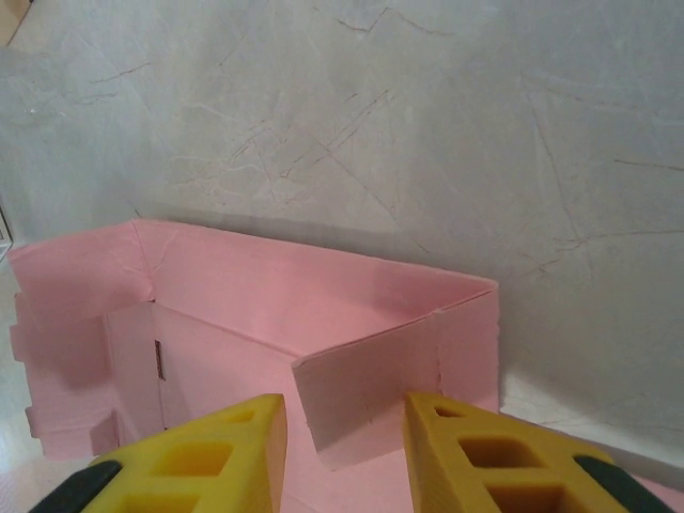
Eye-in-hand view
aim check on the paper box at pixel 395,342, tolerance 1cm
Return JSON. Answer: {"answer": false}
